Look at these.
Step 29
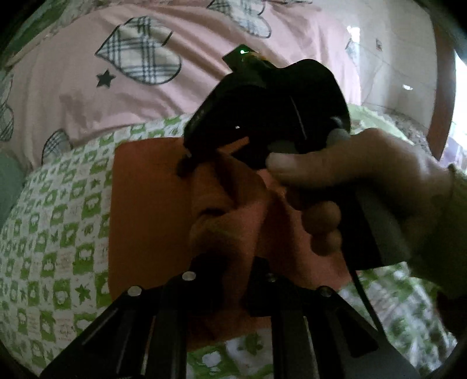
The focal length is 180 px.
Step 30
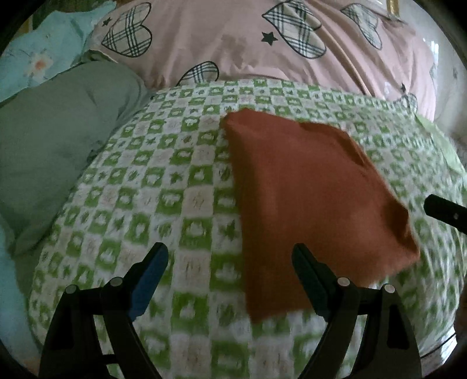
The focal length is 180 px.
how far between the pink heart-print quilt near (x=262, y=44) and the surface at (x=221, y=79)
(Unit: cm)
16.5 cm
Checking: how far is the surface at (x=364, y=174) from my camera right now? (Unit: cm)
20.6 cm
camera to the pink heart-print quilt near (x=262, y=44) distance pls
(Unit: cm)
34.6 cm
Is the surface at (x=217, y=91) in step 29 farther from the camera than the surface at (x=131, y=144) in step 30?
no
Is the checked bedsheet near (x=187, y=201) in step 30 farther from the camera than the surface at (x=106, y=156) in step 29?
no
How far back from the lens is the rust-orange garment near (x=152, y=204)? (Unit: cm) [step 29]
17.5 cm
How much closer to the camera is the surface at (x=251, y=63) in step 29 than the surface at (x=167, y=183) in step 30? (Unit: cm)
15.9 cm
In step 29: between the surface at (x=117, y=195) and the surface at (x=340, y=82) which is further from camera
the surface at (x=340, y=82)
